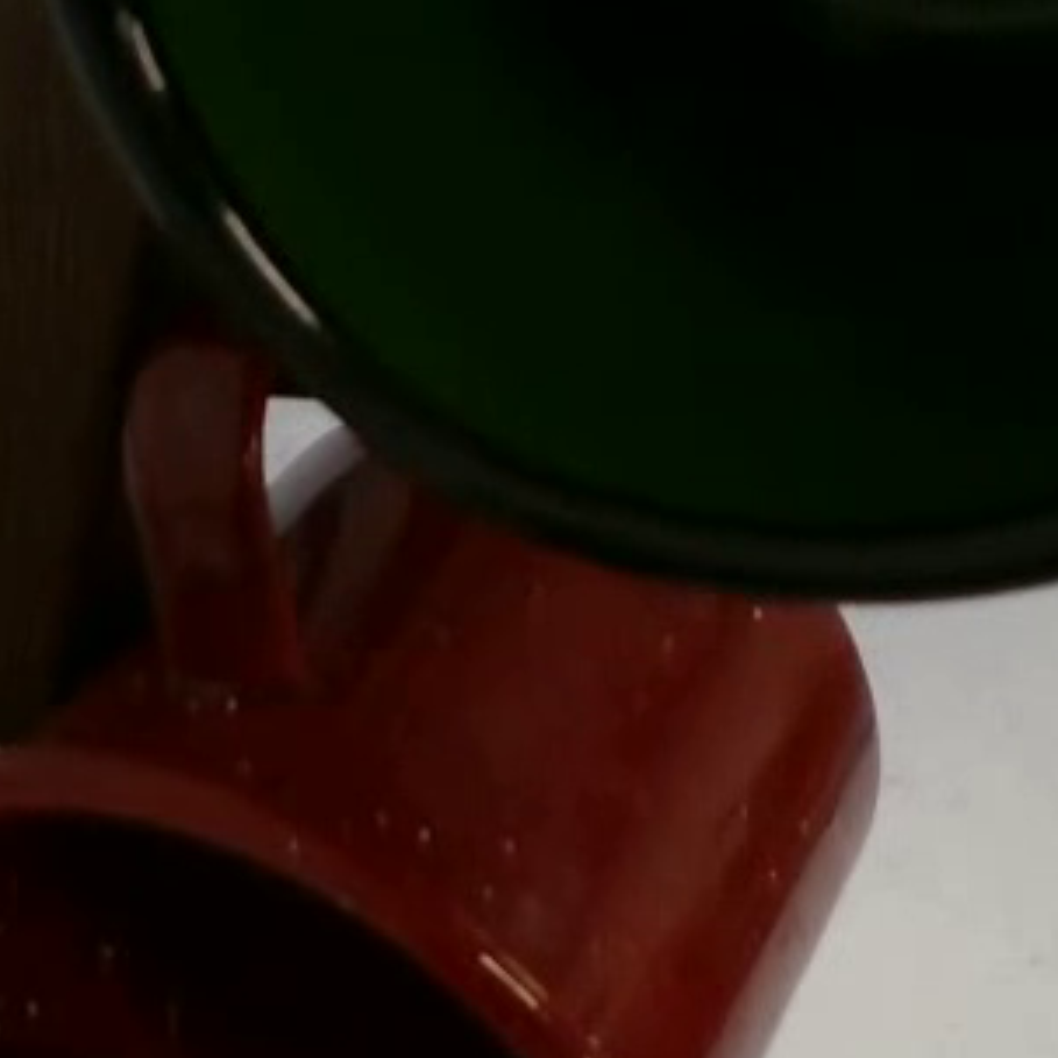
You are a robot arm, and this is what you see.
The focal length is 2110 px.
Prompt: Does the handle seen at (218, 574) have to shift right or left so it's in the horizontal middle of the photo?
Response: right

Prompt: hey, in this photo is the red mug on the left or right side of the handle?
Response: right

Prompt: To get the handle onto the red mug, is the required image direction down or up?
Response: down

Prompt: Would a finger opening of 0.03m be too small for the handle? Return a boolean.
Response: false

